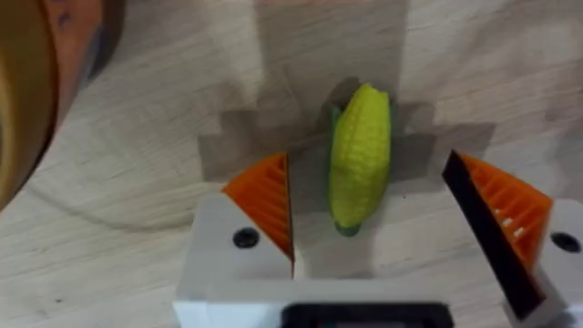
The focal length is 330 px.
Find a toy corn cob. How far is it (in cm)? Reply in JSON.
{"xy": [361, 141], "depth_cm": 17.8}
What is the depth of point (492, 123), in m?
0.221
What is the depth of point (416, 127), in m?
0.214
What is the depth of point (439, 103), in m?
0.209
